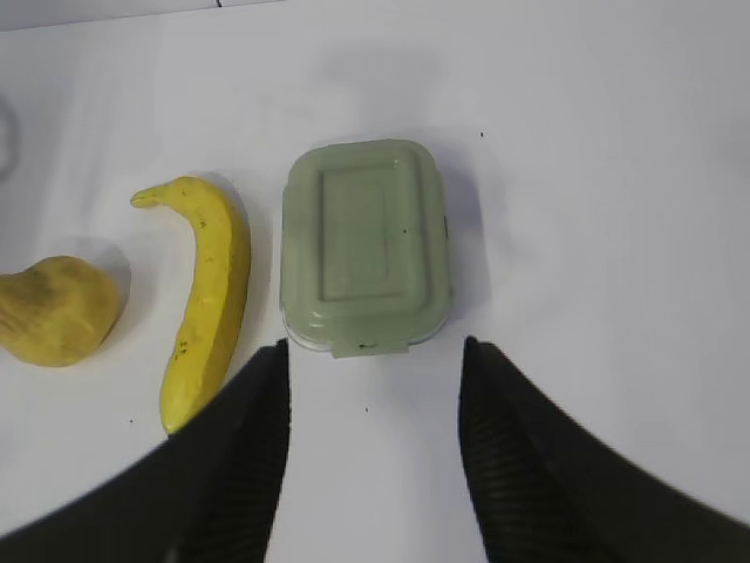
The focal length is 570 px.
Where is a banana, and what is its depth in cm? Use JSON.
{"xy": [209, 294], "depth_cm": 38.0}
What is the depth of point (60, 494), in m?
0.370
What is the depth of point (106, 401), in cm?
39.3
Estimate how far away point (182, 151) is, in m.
0.478
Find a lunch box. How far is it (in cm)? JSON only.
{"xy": [366, 241], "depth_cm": 35.9}
